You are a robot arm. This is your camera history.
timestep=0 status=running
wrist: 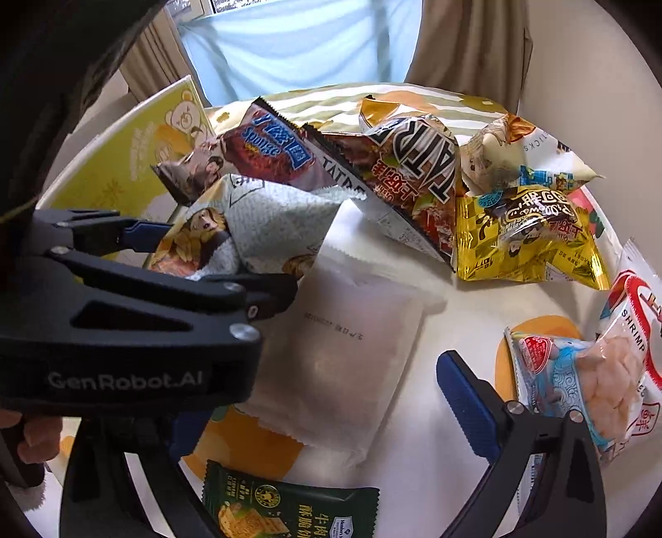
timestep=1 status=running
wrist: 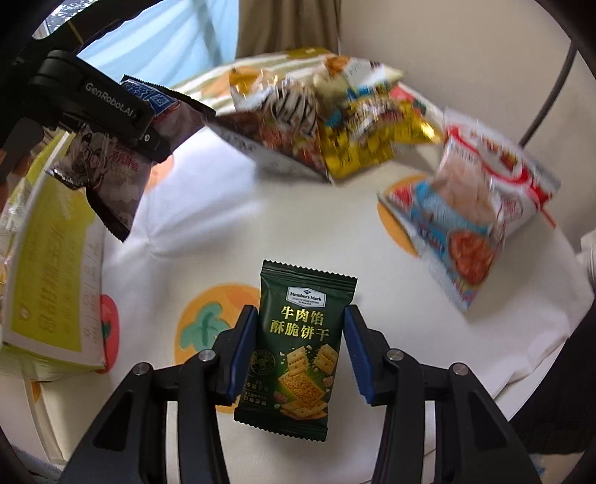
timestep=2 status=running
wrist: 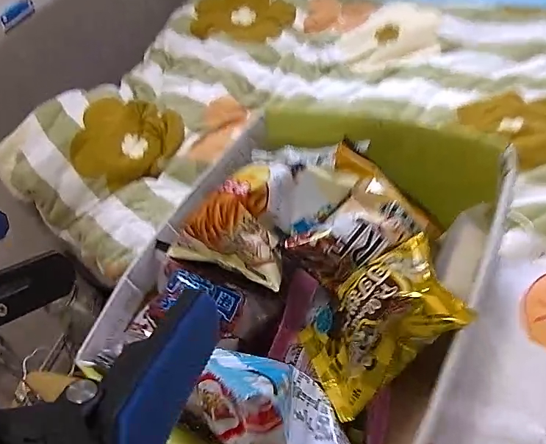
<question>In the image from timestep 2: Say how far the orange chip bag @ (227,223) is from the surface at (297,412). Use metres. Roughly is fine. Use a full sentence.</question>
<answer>Going straight from the orange chip bag @ (227,223) to the surface at (297,412) covers 0.15m.</answer>
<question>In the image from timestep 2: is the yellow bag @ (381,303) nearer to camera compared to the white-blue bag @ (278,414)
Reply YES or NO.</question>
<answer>NO</answer>
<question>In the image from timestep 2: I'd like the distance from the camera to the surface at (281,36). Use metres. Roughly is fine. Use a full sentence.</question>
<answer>The depth at the surface at (281,36) is 1.21m.</answer>
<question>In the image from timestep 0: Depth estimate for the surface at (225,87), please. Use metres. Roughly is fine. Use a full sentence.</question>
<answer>The surface at (225,87) lies at roughly 1.10m from the camera.</answer>
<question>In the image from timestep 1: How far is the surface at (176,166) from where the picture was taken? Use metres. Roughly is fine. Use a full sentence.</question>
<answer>The image puts the surface at (176,166) at a depth of 0.25m.</answer>
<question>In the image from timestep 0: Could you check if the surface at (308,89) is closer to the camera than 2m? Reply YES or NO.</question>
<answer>YES</answer>
